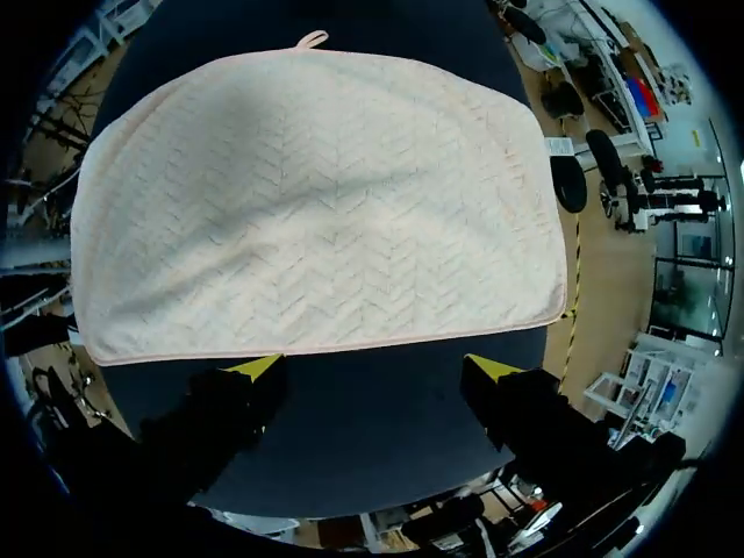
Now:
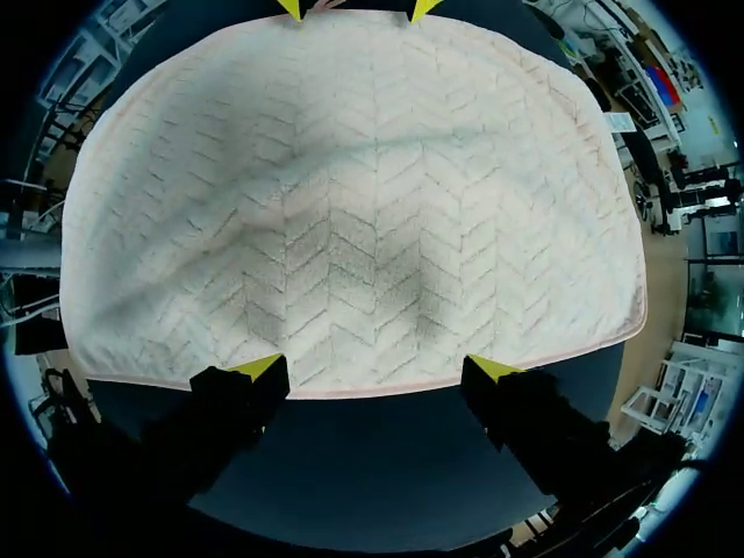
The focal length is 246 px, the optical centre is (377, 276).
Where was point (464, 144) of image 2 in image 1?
[398, 184]
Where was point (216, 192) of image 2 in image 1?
[228, 217]
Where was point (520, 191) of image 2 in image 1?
[438, 216]
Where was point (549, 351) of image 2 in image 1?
[461, 328]
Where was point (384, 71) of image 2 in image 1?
[347, 122]
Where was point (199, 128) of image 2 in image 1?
[206, 161]
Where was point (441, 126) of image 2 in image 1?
[383, 170]
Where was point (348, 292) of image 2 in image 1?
[317, 285]
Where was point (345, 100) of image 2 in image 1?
[317, 150]
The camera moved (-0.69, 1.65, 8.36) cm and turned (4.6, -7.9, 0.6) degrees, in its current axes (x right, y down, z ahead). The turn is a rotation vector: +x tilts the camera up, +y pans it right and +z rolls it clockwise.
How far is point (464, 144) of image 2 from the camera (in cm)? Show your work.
In image 1: (398, 184)
Lens distortion: too large to triangulate
Depth by eye ≈ 13.5 cm
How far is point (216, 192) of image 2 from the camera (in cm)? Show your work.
In image 1: (228, 217)
Lens distortion: too large to triangulate
Depth by eye ≈ 12.3 cm
